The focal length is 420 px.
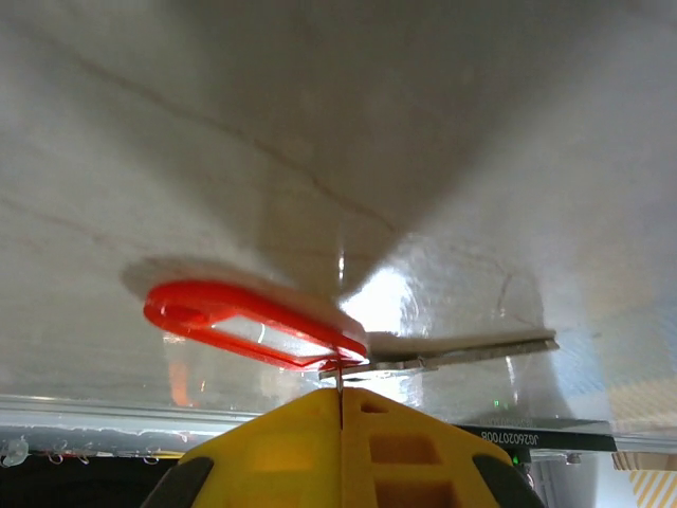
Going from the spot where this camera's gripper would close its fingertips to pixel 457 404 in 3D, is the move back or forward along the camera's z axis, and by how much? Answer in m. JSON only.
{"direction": "forward", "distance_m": 0.081}

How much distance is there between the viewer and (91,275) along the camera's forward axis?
0.060 metres

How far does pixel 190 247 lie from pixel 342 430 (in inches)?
1.63

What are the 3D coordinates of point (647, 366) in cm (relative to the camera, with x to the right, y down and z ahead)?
(8.3, 2.9, 10.9)

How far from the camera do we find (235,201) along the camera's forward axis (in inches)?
1.71

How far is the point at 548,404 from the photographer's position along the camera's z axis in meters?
0.171

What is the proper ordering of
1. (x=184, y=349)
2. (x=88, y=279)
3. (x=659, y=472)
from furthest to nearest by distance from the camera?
1. (x=659, y=472)
2. (x=184, y=349)
3. (x=88, y=279)

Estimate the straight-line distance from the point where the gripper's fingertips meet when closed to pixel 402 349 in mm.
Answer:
20

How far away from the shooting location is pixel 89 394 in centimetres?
15.7

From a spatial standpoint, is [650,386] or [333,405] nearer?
[333,405]

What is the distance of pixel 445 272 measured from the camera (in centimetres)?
5.8

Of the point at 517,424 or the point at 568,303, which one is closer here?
the point at 568,303

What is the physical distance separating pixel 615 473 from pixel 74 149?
642 millimetres

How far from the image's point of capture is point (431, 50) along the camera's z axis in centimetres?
2.8

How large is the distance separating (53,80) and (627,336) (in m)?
0.102

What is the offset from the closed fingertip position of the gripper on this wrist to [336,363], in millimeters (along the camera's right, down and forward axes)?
(-1, -9, 6)

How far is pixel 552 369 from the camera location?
113 millimetres

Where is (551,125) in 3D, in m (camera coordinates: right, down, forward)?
(0.018, -0.011, 0.034)

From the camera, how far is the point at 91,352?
0.101 m

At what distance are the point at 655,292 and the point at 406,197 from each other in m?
0.050

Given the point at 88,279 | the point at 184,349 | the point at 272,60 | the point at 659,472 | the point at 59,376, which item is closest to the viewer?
the point at 272,60

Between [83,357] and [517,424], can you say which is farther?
[517,424]

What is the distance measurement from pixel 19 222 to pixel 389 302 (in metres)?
0.051

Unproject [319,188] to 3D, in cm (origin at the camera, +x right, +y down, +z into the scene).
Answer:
(-0.1, -0.7, 4.1)

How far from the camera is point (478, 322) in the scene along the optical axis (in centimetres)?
7.8

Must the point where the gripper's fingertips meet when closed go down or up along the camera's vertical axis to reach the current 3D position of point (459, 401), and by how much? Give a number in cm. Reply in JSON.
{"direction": "down", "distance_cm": 2.3}

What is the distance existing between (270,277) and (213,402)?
0.432ft
